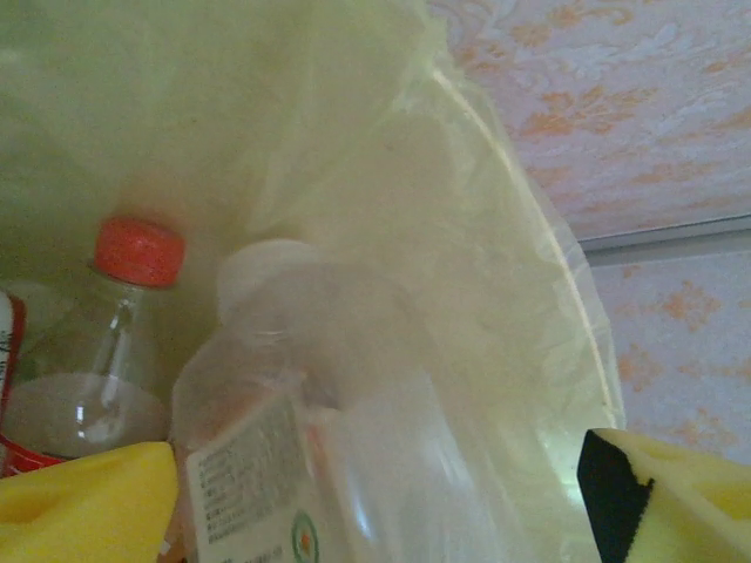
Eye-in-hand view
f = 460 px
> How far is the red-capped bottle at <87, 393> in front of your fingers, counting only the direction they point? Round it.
It's 7 cm.
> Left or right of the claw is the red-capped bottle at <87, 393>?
Left, no doubt.
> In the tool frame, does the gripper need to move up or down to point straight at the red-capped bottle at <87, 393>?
It's down.
